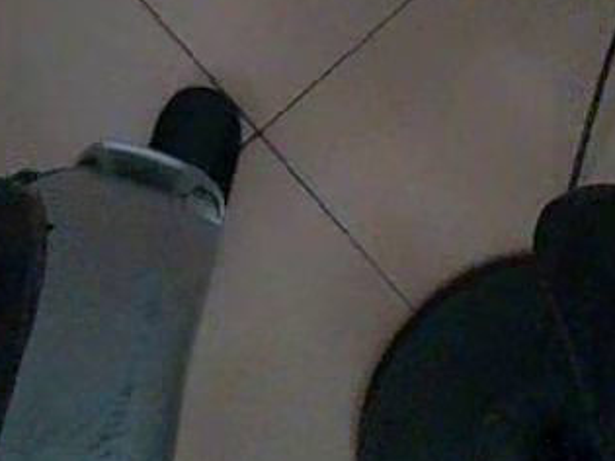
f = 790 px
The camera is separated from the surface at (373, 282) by 0.68 m.
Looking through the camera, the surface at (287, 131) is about 0.65 m away.
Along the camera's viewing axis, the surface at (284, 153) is 0.65 m out.
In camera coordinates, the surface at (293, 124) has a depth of 0.65 m.
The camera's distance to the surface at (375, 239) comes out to 0.67 m.
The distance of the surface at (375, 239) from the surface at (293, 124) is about 0.12 m.
